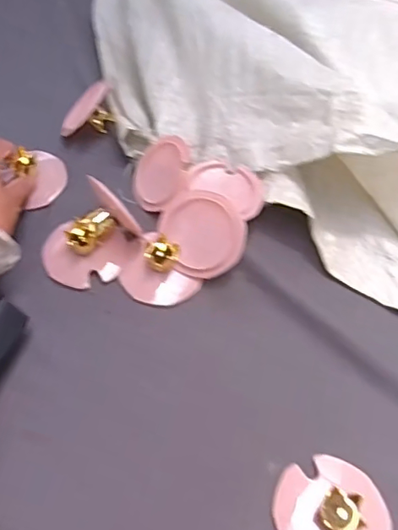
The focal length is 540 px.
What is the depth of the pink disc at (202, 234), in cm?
47.0
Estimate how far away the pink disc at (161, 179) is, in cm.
52.8
